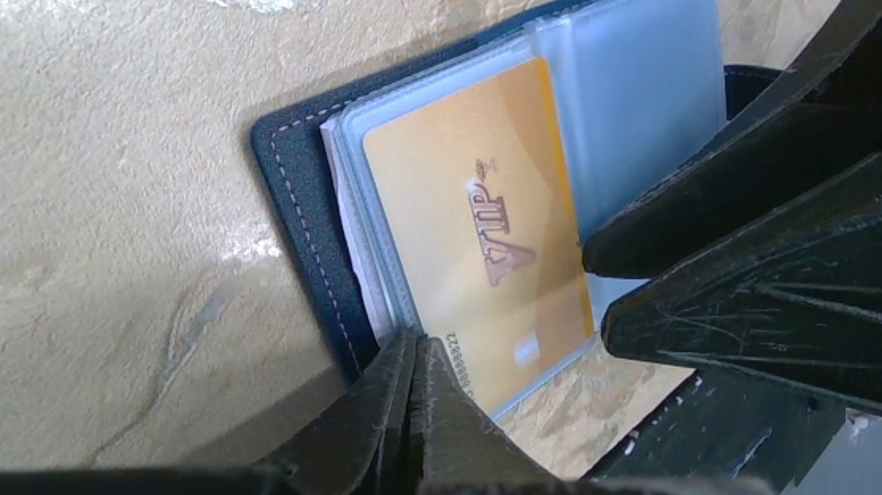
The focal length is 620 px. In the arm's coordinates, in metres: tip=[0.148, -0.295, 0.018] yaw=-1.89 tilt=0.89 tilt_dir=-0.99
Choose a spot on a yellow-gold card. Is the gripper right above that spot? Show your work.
Yellow-gold card: at (468, 168)
Going straight down, the gripper lands at: (398, 340)
Offset right in the picture ≈ 0.012 m
Offset up in the picture ≈ 0.042 m
Picture right, in the arm's axes = (cos(yaw), sin(yaw)) = (cos(-1.89), sin(-1.89)) = (-0.314, -0.949)
Picture up, in the arm's axes = (-sin(yaw), cos(yaw)) = (0.949, -0.314)
Move = offset right * picture right + offset up * picture up = 0.012 * (-0.314, -0.949) + 0.042 * (0.949, -0.314) = (0.036, -0.025) m
Target = tip + move = (0.148, -0.295) + (0.036, -0.025) = (0.184, -0.320) m
Length of the move = sqrt(0.036^2 + (-0.025)^2) = 0.044 m
Lined up (within 0.02 m)? 0.044 >= 0.02, so no
